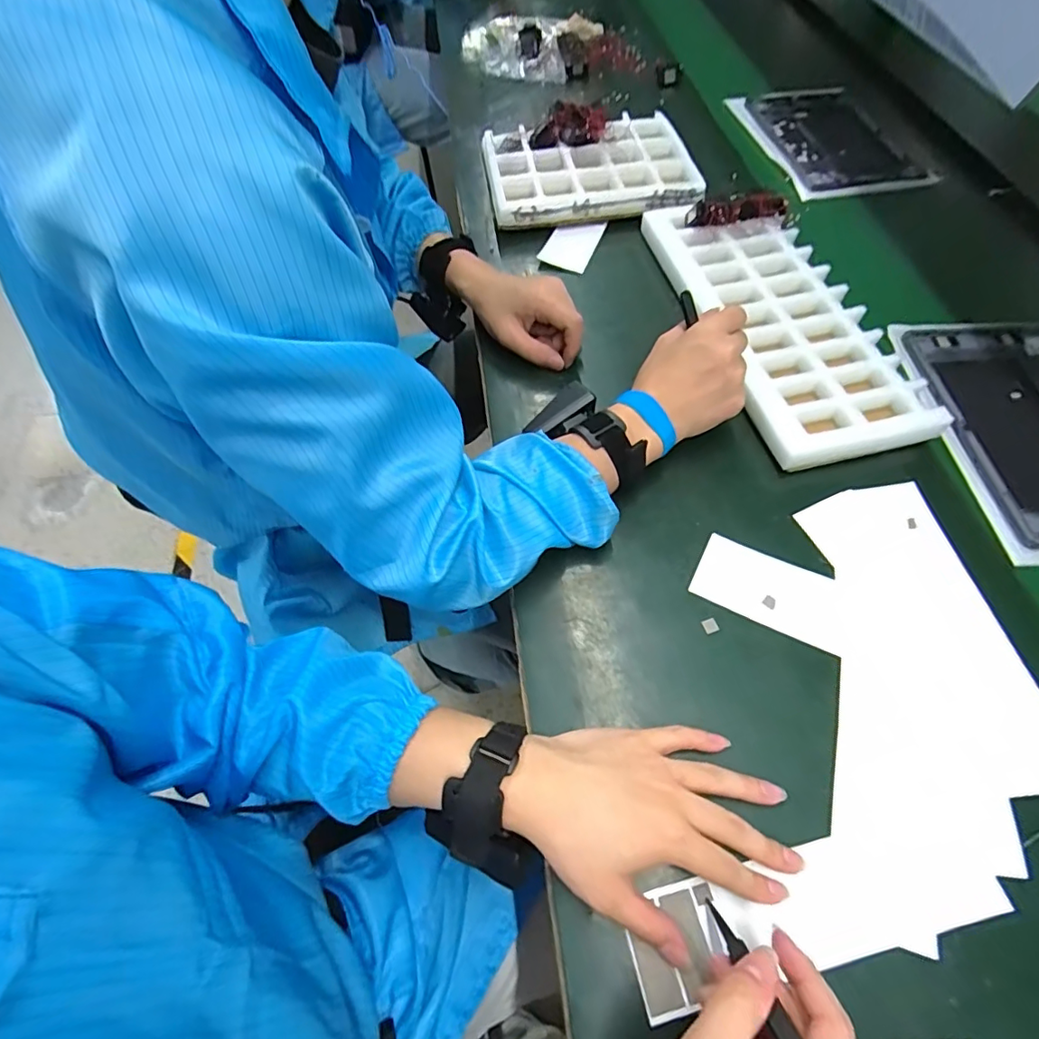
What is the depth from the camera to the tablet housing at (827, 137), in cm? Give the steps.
Opposite edges: (744, 101), (934, 183)
Physical size across the line of sight ≈ 30.2 cm
Apparent size = √((934 - 744)² + (183 - 101)²) = 207 px
Focal length ≈ 530 px
Depth = focal length · physical size / apparent size = 530 · 30.2 / 207 = 77.3 cm
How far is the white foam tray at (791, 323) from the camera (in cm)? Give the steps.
Opposite edges: (676, 207), (878, 454)
Physical size across the line of sight ≈ 33.0 cm
Apparent size = √((878 - 676)² + (454 - 207)²) = 319 px
Depth = focal length · physical size / apparent size = 530 · 33.0 / 319 = 54.8 cm
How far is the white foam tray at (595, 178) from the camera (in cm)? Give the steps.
Opposite edges: (487, 182), (693, 160)
Physical size across the line of sight ≈ 26.5 cm
Apparent size = √((693 - 487)² + (182 - 160)²) = 207 px
Depth = focal length · physical size / apparent size = 530 · 26.5 / 207 = 67.9 cm
